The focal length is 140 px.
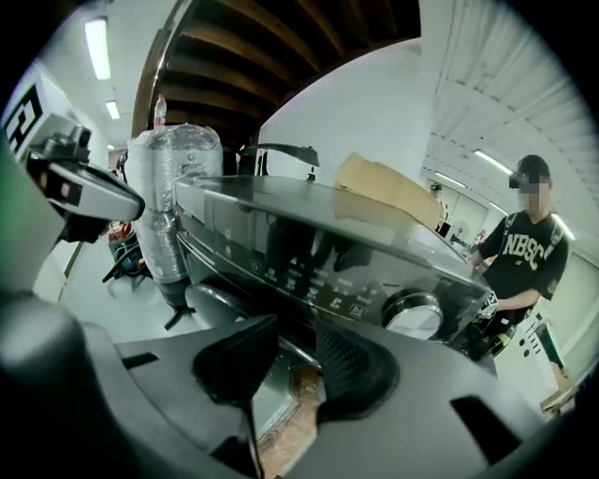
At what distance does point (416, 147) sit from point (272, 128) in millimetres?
1513

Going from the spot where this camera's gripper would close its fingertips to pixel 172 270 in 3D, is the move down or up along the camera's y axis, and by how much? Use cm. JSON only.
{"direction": "down", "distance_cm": 10.6}

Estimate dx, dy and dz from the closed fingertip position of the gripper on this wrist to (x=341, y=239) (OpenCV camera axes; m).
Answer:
(0.043, -0.056, 0.013)

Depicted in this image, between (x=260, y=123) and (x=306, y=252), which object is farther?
(x=260, y=123)

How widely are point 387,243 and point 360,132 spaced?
1.38 metres

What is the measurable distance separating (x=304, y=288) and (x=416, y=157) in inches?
62.31

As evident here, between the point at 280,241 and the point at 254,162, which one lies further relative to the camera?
the point at 254,162

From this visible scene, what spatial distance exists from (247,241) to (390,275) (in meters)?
0.15

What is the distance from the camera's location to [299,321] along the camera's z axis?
0.17 meters

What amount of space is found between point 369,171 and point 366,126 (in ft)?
2.44

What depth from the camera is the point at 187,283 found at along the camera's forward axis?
72.3 centimetres

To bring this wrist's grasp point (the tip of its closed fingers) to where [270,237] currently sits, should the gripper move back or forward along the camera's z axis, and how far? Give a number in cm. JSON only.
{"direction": "forward", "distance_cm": 3.9}

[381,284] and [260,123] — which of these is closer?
[381,284]

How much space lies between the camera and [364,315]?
0.434ft

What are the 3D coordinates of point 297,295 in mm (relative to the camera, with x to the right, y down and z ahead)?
(-3, 61, 159)

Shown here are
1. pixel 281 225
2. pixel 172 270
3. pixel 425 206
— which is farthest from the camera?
pixel 172 270

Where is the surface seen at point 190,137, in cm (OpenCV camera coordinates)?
(-52.7, -51.2, 48.3)

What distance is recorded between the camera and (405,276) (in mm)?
107

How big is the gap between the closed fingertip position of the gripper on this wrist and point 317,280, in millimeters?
45

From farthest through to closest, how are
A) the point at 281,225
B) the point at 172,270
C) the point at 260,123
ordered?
the point at 260,123, the point at 172,270, the point at 281,225

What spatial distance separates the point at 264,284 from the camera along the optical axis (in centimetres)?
17.6

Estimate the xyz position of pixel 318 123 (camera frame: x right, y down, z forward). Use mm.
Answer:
(182, -1150, 1119)

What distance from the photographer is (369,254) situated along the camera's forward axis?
11.4 cm

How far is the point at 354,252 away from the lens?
119 mm

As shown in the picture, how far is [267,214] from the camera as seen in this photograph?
0.458 ft

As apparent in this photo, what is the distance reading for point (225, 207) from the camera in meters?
0.16

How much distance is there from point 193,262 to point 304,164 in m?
0.98
